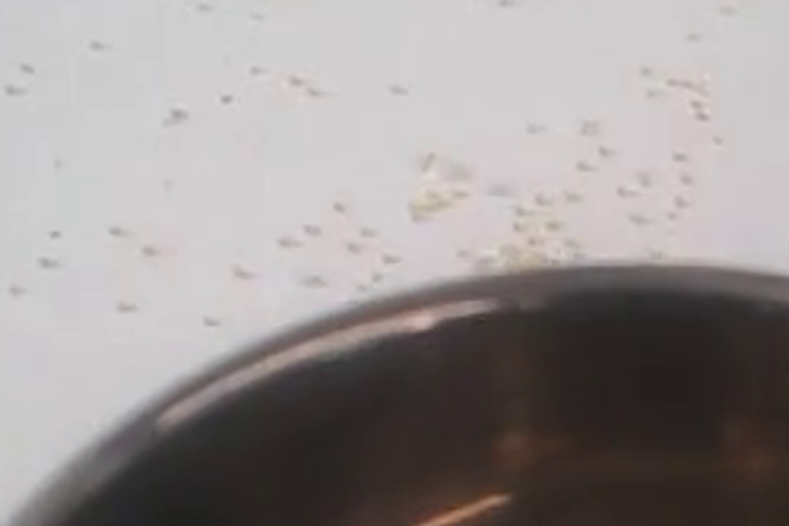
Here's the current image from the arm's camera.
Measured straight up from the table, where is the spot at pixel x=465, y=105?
0.0 cm
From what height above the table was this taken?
15.1 cm
